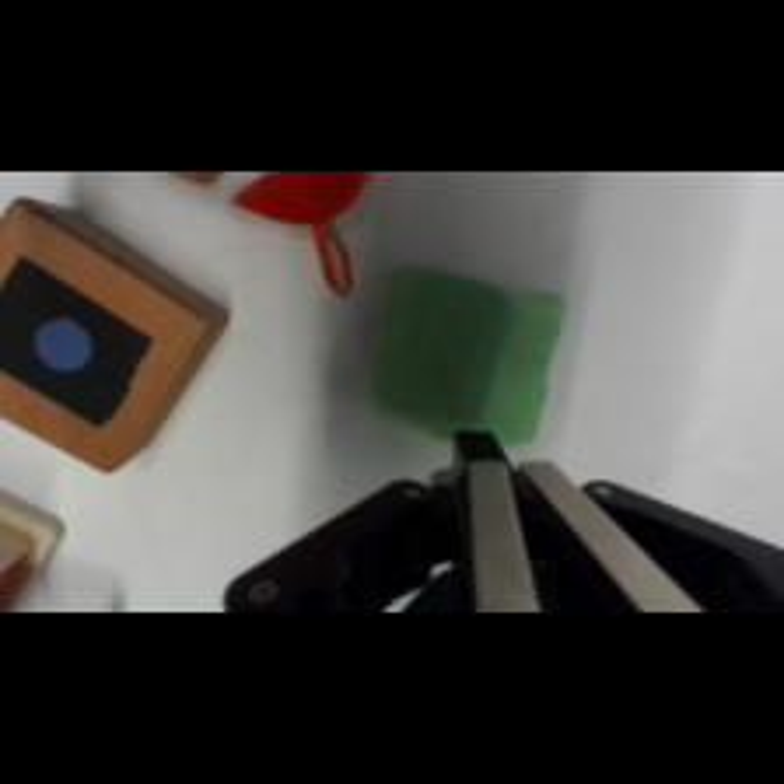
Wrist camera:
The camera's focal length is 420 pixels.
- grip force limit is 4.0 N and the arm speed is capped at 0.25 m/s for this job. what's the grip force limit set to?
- 4.0 N
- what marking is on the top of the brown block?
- a blue dot on a black patch
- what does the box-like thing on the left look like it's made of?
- it looks like it's made of wood.
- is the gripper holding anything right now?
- no, its fingers look empty.
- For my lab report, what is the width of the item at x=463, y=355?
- around 92 mm
